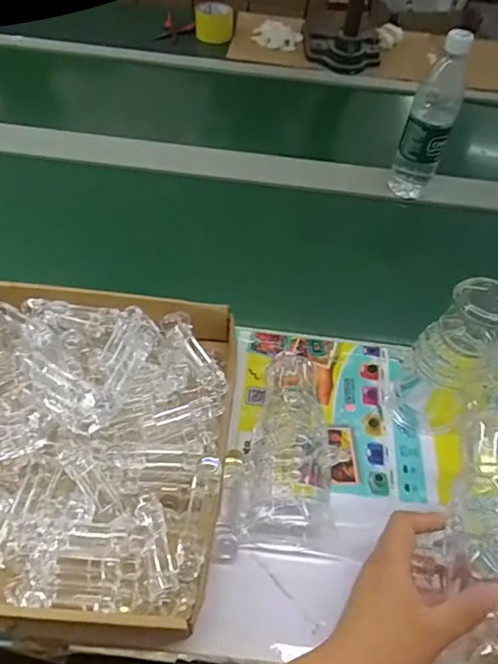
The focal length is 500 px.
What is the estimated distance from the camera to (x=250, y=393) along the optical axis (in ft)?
1.742

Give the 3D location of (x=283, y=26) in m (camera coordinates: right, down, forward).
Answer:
(0.083, -0.722, 1.186)

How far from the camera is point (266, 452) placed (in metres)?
0.456

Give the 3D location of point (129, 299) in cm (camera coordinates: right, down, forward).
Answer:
(-12.9, -3.5, 53.8)

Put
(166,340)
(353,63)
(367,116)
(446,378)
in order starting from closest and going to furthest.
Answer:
(446,378), (166,340), (353,63), (367,116)

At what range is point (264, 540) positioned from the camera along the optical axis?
431 millimetres

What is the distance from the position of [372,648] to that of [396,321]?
601 mm

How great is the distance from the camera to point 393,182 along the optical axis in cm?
79.3

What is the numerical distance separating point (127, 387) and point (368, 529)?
256mm

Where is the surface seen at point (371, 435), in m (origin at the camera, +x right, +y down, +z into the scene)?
(0.128, 0.108, 0.514)

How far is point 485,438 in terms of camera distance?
0.371m

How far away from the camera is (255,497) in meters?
0.444

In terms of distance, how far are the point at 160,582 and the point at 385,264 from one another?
59.6 cm

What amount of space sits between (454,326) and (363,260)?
0.427 m

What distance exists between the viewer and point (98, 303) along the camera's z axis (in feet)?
1.765

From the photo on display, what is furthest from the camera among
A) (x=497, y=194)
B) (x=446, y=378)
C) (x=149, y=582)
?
(x=497, y=194)

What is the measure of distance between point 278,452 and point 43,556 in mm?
209

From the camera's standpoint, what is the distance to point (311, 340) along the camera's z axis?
58.6 centimetres

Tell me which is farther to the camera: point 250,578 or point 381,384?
point 381,384

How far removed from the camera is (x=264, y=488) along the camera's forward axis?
1.455 feet

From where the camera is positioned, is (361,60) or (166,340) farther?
(361,60)

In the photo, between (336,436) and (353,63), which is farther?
(353,63)

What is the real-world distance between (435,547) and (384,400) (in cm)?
18.5
